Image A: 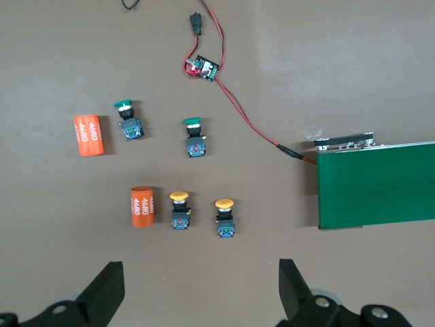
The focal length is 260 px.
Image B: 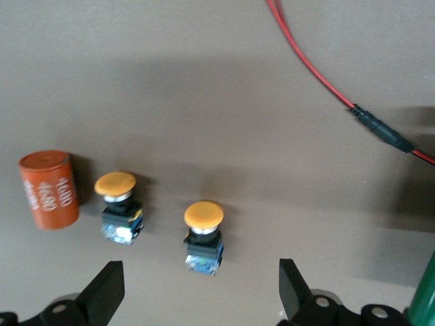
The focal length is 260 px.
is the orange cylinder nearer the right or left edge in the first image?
left
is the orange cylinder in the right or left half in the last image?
left
